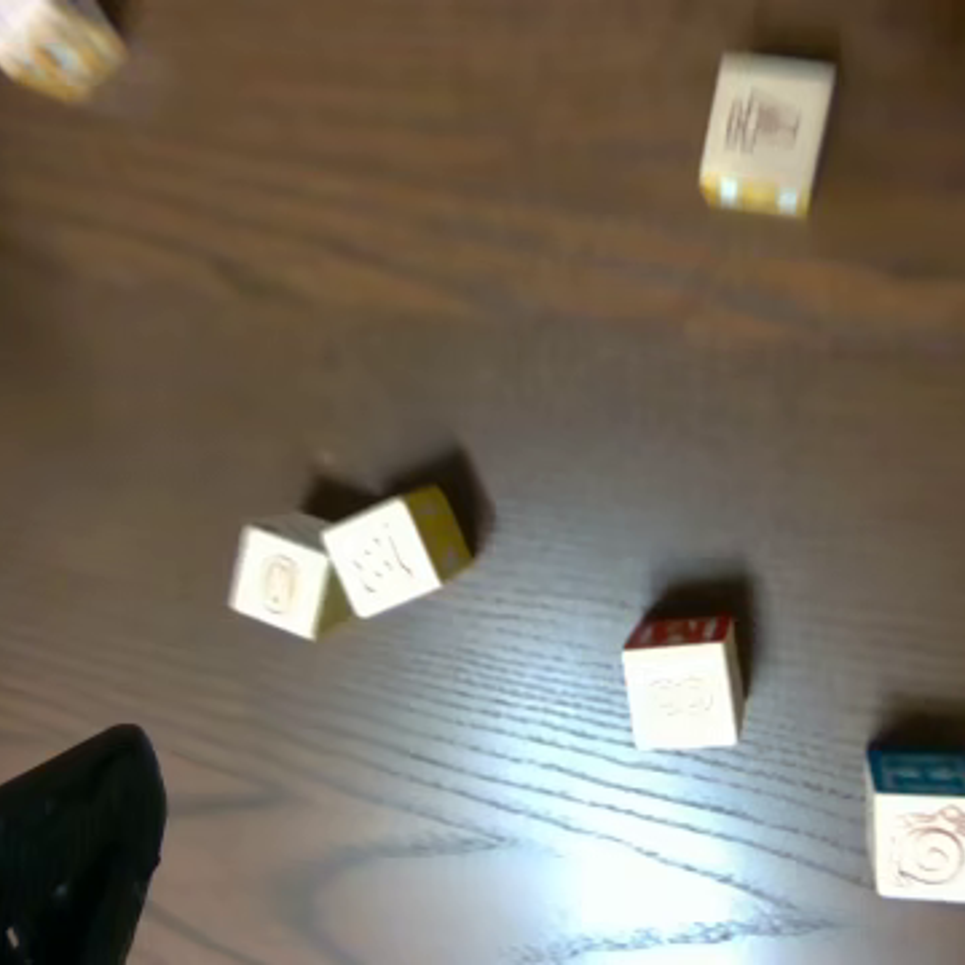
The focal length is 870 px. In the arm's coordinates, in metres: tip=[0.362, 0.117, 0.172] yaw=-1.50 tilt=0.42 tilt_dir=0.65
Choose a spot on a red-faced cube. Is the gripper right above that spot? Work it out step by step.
Red-faced cube: pixel (679, 652)
Going straight down, the gripper lands at: (715, 546)
Offset right in the image ≈ -0.007 m
Offset up in the image ≈ -0.027 m
Image right, in the arm's axes = (cos(yaw), sin(yaw)) = (cos(-1.50), sin(-1.50)) = (0.071, -0.997)
Image up, in the arm's axes = (-sin(yaw), cos(yaw)) = (0.997, 0.071)
Move = offset right × image right + offset up × image up = -0.007 × (0.071, -0.997) + (-0.027) × (0.997, 0.071) = (-0.027, 0.005) m
Goal = tip + move = (0.362, 0.117) + (-0.027, 0.005) = (0.335, 0.122) m
Length of the move = √((-0.027)² + 0.005²) = 0.027 m
Lined up (within 0.02 m)? 0.027 ≥ 0.02, so no
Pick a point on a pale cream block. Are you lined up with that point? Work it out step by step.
Pale cream block: pixel (288, 591)
Going straight down, the gripper lands at: (715, 546)
Offset right in the image ≈ -0.132 m
Offset up in the image ≈ -0.017 m
Image right, in the arm's axes = (cos(yaw), sin(yaw)) = (cos(-1.50), sin(-1.50)) = (0.071, -0.997)
Image up, in the arm's axes = (-sin(yaw), cos(yaw)) = (0.997, 0.071)
Move = offset right × image right + offset up × image up = -0.132 × (0.071, -0.997) + (-0.017) × (0.997, 0.071) = (-0.026, 0.130) m
Goal = tip + move = (0.362, 0.117) + (-0.026, 0.130) = (0.336, 0.247) m
Length of the move = √((-0.026)² + 0.130²) = 0.133 m
Lined up (within 0.02 m)? 0.133 ≥ 0.02, so no
